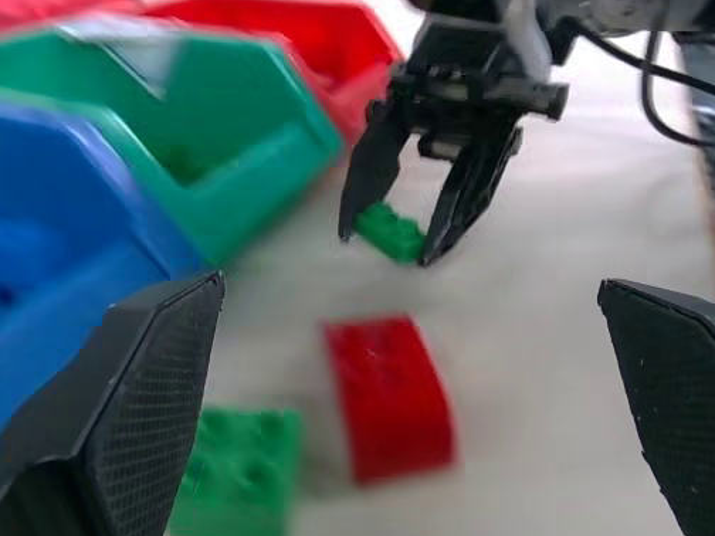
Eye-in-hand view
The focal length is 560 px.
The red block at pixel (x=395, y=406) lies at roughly 16 cm from the camera.
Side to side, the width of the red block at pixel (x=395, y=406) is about 3 cm.
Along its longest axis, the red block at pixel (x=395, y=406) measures 5 cm.
